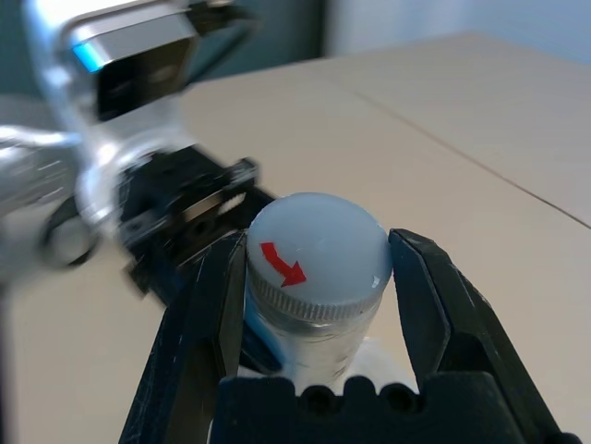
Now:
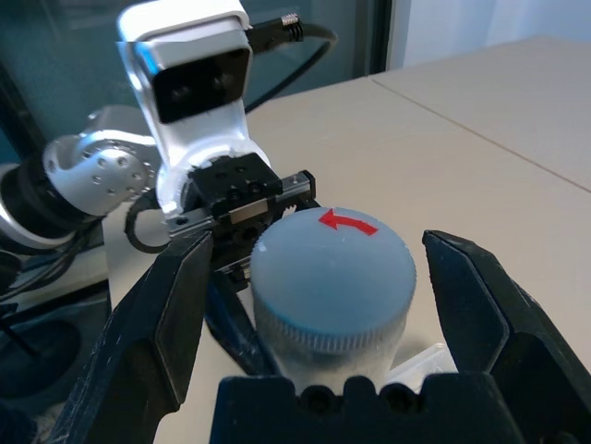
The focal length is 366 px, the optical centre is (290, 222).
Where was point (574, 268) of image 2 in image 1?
[493, 257]
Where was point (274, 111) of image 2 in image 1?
[205, 95]
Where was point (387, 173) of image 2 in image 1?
[320, 163]
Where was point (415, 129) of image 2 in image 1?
[349, 118]
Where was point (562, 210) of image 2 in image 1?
[483, 200]
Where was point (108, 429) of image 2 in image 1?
on the gripper
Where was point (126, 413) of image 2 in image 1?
on the gripper
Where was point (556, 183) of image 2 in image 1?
[478, 174]
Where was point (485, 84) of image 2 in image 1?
[416, 74]
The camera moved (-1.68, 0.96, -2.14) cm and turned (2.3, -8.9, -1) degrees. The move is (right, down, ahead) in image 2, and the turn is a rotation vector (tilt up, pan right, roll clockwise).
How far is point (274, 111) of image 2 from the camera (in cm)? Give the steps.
Same point in image 1: (205, 95)
Lens distortion: small
Corrected for the turn = (205, 95) rotated by (-2.3, 8.9, 1) degrees = (266, 113)
Shift in x = 266 - 274 = -8 px, too small to triangulate
Depth ≈ 78.5 cm
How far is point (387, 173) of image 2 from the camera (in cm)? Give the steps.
Same point in image 1: (320, 163)
Lens distortion: small
Corrected for the turn = (320, 163) rotated by (-2.3, 8.9, 1) degrees = (379, 178)
Shift in x = 379 - 387 = -8 px, too small to triangulate
Depth ≈ 55.5 cm
